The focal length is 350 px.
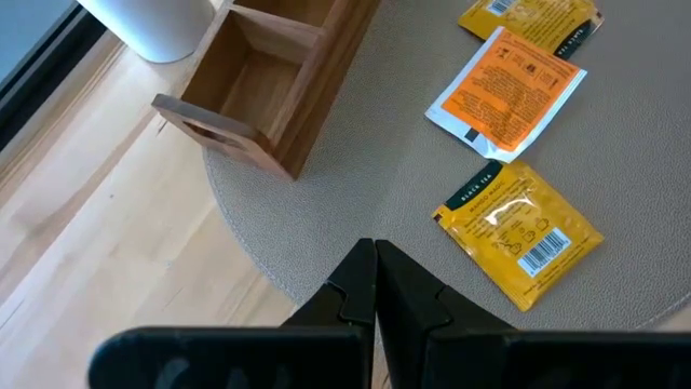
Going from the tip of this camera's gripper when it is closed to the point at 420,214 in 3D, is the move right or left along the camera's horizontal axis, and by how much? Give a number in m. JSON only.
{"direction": "right", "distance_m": 0.037}

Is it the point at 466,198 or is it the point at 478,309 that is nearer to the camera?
the point at 478,309

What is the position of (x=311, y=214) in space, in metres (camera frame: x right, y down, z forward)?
(-0.025, 0.011, 0.239)

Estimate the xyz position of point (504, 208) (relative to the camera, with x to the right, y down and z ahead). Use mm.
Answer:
(97, 6, 216)

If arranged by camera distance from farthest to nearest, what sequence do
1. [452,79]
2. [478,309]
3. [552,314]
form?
[452,79] > [552,314] > [478,309]

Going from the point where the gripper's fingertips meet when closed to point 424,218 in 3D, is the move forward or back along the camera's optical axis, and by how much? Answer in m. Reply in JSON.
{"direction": "forward", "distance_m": 0.118}

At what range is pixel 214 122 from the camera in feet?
0.62

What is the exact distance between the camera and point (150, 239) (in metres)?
0.25

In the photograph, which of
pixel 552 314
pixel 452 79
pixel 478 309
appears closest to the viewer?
pixel 478 309

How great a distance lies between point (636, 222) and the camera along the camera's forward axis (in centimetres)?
21.0

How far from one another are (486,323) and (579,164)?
210 mm

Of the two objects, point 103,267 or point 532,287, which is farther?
point 103,267

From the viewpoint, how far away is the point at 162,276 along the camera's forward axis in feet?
0.79

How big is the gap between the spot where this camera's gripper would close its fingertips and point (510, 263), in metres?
0.13

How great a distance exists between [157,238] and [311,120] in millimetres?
140

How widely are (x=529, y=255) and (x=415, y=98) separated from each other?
128 mm

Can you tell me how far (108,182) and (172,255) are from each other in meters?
0.08

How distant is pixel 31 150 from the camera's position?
0.931ft

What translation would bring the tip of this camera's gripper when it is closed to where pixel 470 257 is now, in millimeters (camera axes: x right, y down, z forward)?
(66, 18, 108)

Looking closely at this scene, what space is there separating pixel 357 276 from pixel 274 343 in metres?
0.05

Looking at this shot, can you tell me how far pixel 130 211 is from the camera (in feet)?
0.85

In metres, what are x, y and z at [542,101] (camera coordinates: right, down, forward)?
(0.127, -0.064, 0.227)

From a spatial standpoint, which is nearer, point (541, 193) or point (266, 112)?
point (541, 193)

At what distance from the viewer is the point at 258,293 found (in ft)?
0.76

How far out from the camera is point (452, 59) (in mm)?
253

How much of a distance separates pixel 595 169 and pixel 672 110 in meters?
0.06

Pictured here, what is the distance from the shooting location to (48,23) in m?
0.29
